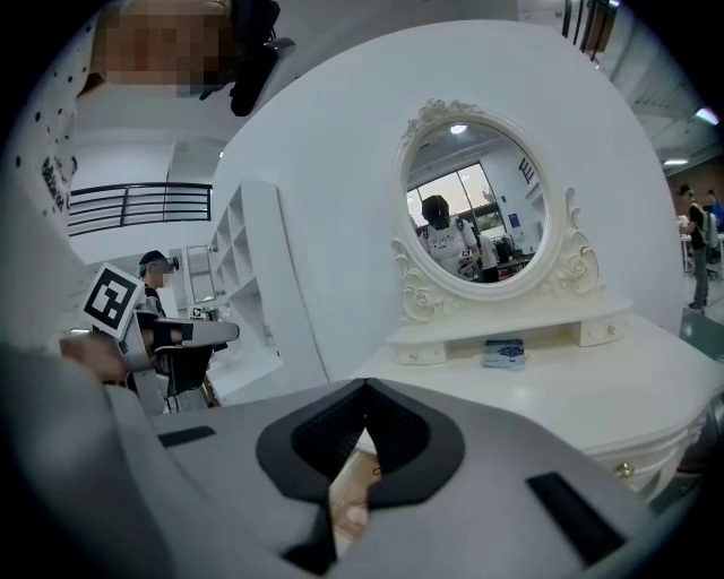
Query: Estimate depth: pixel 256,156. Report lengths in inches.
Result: 45.0 inches
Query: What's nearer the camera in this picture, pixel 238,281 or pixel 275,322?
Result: pixel 275,322
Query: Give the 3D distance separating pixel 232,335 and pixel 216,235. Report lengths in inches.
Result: 65.0 inches
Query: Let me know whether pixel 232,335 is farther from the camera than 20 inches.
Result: no
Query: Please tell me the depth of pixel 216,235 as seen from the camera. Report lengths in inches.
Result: 48.0 inches
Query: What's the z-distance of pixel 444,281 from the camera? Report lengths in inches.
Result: 20.5 inches
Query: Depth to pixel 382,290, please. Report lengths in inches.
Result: 27.9 inches
